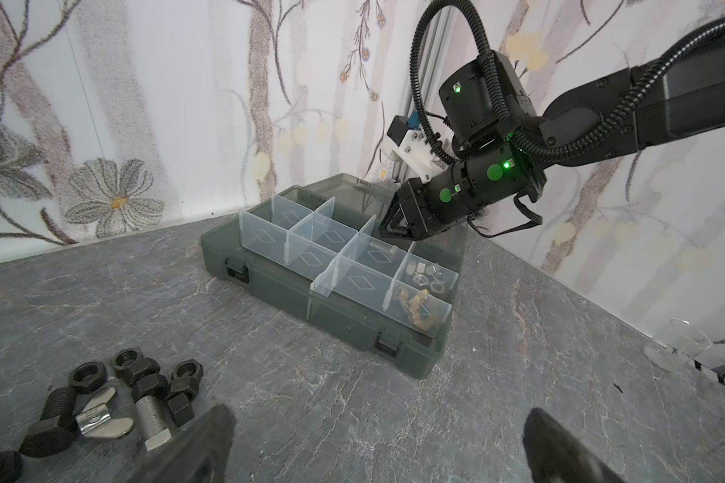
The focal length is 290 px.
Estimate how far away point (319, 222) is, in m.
0.419
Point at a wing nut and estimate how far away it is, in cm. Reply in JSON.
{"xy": [101, 421], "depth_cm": 21.0}
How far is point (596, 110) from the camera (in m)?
0.217
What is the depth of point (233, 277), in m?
0.345
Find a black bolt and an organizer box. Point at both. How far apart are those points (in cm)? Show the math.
Black bolt: pixel (51, 419), depth ≈ 19.8 cm
Organizer box: pixel (339, 317), depth ≈ 30.7 cm
Difference across the image ≈ 18.6 cm
Depth difference = 30.7 - 19.8 = 10.9 cm
Total distance = √(difference across the image² + depth difference²) = √(18.6² + 10.9²) = 21.6 cm
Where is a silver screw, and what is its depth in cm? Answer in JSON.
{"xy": [151, 421], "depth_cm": 21.8}
